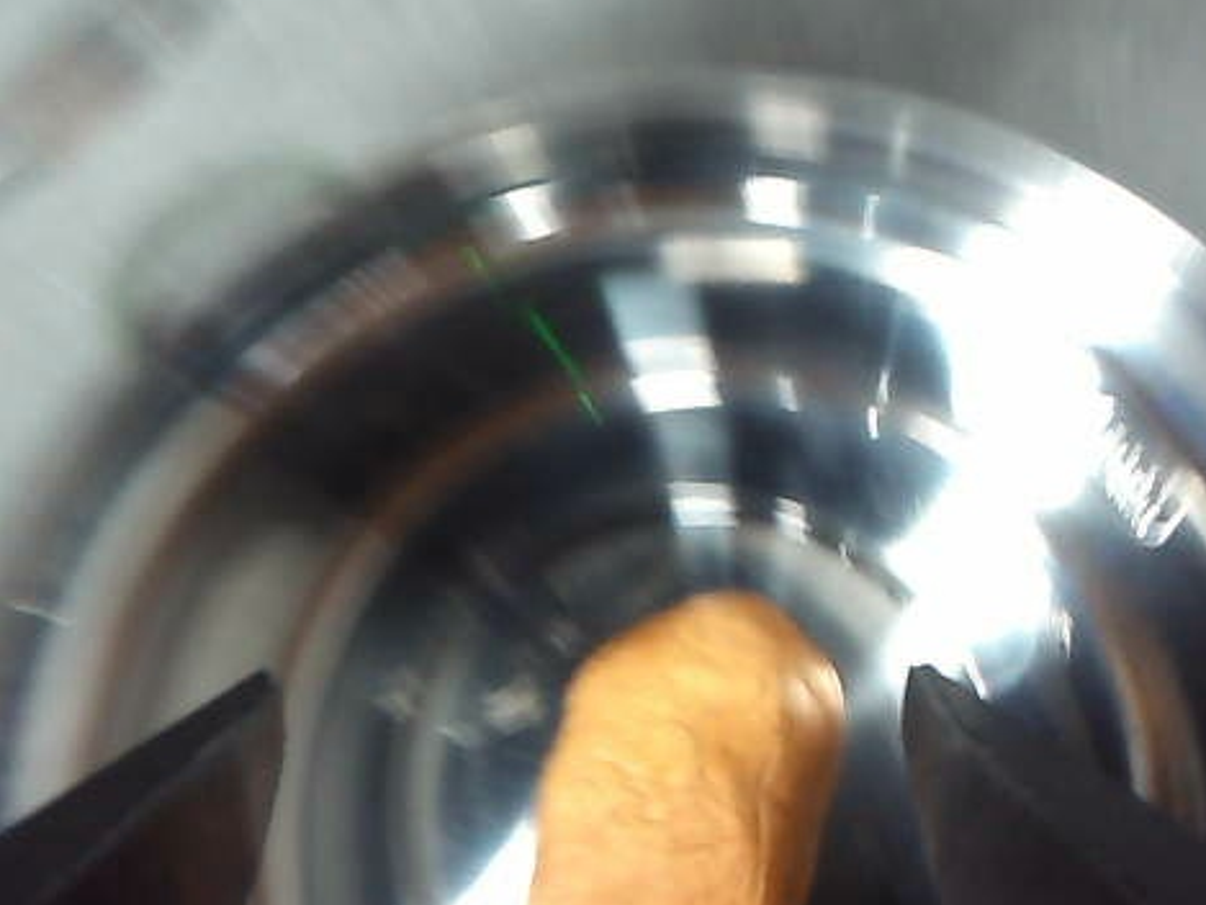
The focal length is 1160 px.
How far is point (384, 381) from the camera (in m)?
0.246
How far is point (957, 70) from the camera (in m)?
0.364
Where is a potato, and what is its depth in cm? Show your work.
Position in the image: (693, 764)
Endpoints: (537, 794), (815, 861)
Size in pixels = sqrt((815 - 537)^2 + (861 - 794)^2) = 286 px
True size: about 5.1 cm
Distance = focal length * true size / size in pixels = 1160 * 5.1 / 286 = 20.7 cm
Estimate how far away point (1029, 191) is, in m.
0.185
